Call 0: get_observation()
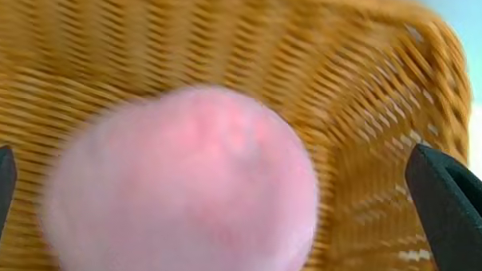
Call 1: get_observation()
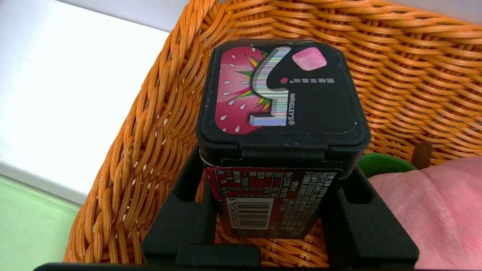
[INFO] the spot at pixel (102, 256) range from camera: 9.7 cm
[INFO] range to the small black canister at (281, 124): 7.4 cm
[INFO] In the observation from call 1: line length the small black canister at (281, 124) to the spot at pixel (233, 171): 2.1 cm
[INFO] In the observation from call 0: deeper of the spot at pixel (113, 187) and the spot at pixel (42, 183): the spot at pixel (42, 183)
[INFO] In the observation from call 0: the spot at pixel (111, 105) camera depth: 31.0 cm
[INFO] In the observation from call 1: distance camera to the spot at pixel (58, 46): 22.6 cm
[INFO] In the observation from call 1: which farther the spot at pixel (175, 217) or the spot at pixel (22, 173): the spot at pixel (22, 173)
